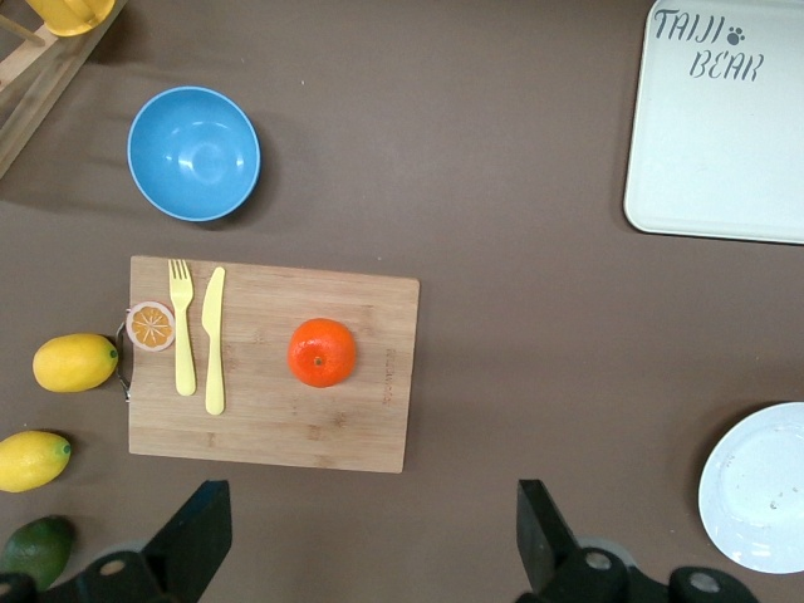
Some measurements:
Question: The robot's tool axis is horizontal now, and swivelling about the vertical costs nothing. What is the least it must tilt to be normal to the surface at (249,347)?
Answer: Around 89 degrees.

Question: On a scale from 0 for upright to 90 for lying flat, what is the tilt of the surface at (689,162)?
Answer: Around 89 degrees.

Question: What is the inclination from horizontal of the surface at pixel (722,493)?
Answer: Around 17 degrees.

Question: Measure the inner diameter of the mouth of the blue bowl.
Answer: Around 0.12 metres.

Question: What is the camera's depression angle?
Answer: Around 83 degrees.

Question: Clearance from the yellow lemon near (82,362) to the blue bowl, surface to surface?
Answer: Around 0.16 metres.

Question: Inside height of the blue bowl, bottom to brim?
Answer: Around 0.04 metres.

